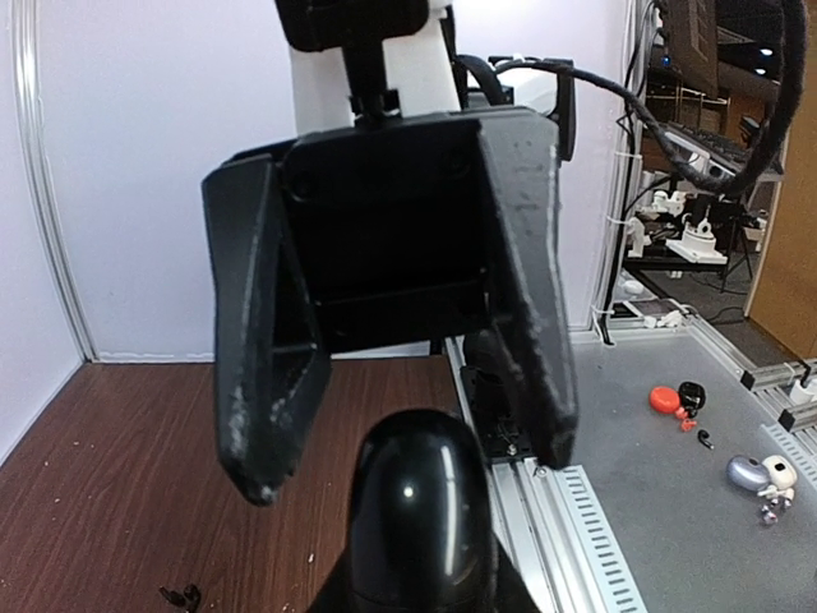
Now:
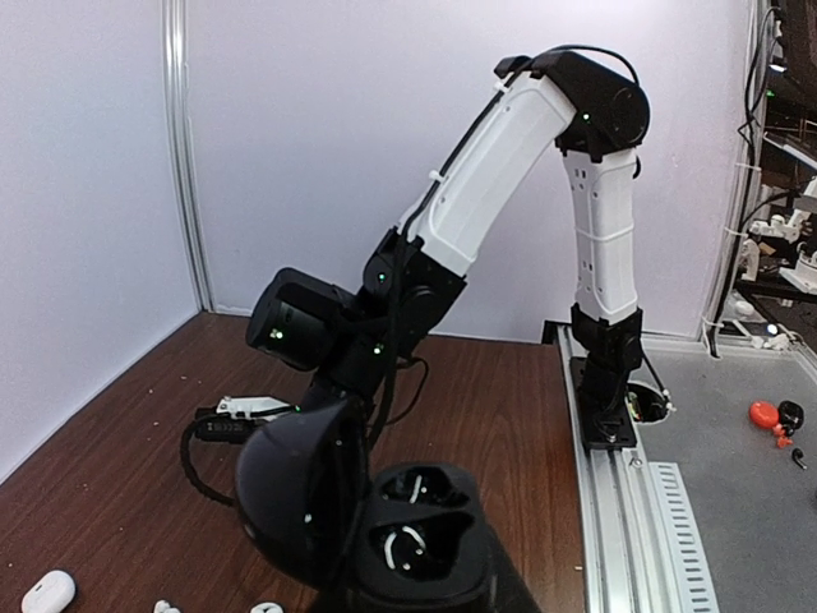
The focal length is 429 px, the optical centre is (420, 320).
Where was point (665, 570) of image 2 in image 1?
[585, 577]
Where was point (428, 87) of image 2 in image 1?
[288, 102]
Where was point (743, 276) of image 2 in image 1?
[630, 254]
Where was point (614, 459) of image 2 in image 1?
[517, 471]
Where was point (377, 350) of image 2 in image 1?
moved
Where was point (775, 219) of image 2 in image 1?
[658, 195]
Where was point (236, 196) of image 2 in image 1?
[103, 236]
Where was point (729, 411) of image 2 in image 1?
[629, 401]
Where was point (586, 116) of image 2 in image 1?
moved
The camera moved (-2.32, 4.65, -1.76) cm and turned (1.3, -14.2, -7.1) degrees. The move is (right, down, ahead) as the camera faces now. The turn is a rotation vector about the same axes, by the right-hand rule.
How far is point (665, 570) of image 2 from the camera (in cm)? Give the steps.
Same point in image 1: (585, 577)
Lens distortion: too large to triangulate
Depth ≈ 31.3 cm
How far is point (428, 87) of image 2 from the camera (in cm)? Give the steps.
Same point in image 1: (288, 102)
Lens distortion: too large to triangulate
Depth ≈ 61.3 cm
